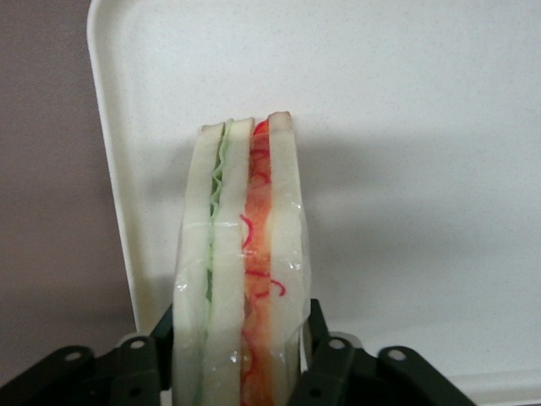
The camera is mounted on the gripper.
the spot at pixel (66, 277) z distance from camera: 0.188 m
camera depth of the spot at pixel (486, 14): 0.165 m
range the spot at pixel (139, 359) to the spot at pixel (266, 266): 0.051 m
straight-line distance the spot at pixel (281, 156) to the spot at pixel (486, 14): 0.130 m
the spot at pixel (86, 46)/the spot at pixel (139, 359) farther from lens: the spot at pixel (86, 46)
